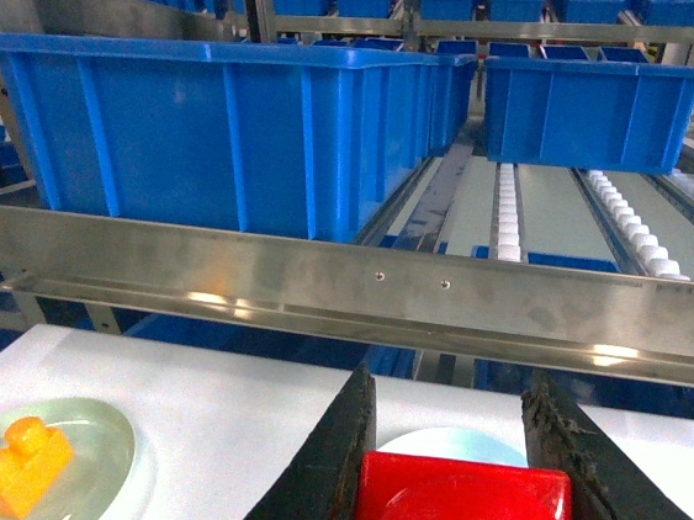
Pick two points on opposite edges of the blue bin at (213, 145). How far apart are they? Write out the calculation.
True span ≈ 15.7 cm
Opposite edges: (209, 225), (219, 43)
Apparent span = sqrt((219 - 209)^2 + (225 - 43)^2) = 182 px
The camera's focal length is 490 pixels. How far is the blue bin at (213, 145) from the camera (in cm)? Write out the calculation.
Distance from the camera = focal length * true span / apparent span = 490 * 15.7 / 182 = 42.3 cm
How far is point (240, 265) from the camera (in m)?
0.451
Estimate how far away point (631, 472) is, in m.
0.071
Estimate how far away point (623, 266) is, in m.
0.544
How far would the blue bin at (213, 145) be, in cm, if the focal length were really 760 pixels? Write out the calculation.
Distance from the camera = focal length * true span / apparent span = 760 * 15.7 / 182 = 65.6 cm
